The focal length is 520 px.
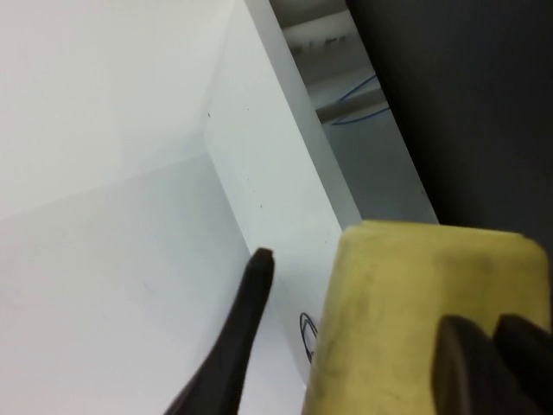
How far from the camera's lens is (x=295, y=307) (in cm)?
109.1

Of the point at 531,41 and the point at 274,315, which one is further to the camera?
the point at 274,315

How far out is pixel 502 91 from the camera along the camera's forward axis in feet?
1.588

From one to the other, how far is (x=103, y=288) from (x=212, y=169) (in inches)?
16.83

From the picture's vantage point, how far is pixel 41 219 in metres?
1.334

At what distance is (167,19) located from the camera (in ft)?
2.481

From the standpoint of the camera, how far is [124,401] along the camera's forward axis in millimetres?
1307

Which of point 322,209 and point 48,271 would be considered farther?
point 48,271

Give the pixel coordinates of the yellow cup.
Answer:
(415, 312)

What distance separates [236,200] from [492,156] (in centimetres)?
76.0

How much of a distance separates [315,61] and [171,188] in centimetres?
66.7

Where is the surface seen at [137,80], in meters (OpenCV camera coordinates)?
(-0.228, -0.231, 0.905)

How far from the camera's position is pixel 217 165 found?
4.181 feet

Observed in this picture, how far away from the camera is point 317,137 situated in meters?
0.727

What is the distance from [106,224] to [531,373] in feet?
4.440

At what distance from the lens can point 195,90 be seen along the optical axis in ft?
3.396

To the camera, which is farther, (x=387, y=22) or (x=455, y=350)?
(x=387, y=22)

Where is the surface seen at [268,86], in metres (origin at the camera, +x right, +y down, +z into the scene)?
(-0.003, -0.192, 0.777)
